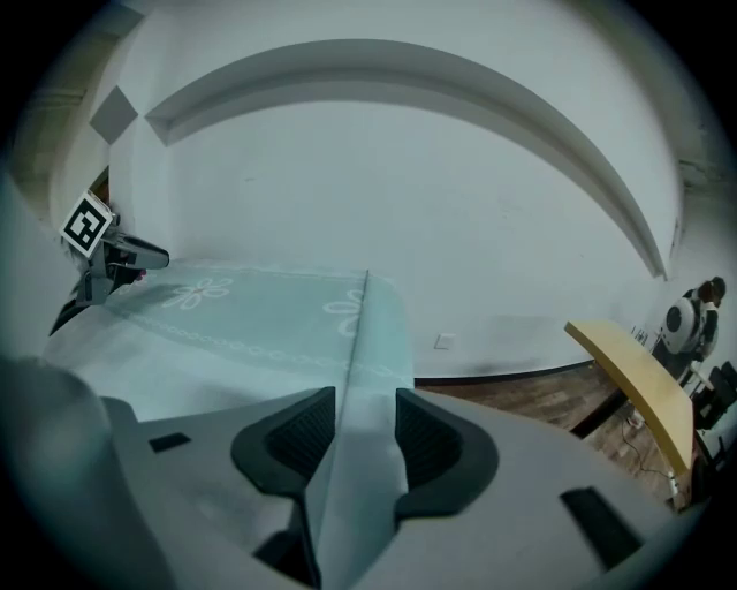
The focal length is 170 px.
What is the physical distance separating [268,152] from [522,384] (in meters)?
1.918

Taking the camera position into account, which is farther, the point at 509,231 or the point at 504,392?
the point at 504,392

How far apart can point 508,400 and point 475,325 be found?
65.2 cm

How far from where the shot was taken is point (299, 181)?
1.730 ft

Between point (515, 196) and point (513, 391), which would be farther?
point (513, 391)

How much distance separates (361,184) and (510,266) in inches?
28.31

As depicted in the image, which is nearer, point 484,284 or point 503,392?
point 484,284

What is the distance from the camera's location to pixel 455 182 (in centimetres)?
51.6

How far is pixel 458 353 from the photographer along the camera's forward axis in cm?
87.6

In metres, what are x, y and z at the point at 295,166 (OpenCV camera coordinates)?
(-0.258, -0.476, 0.501)

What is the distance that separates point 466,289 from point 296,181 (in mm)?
809

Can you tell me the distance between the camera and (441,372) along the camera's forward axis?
0.948 metres

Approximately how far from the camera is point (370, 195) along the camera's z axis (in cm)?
55.1

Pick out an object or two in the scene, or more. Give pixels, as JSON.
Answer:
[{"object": "cloth", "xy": [255, 324]}]

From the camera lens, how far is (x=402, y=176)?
51.9 cm

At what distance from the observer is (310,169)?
0.509 m

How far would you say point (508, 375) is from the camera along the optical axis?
96.2 centimetres

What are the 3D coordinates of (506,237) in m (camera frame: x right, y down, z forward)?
(0.578, -0.262, 0.593)
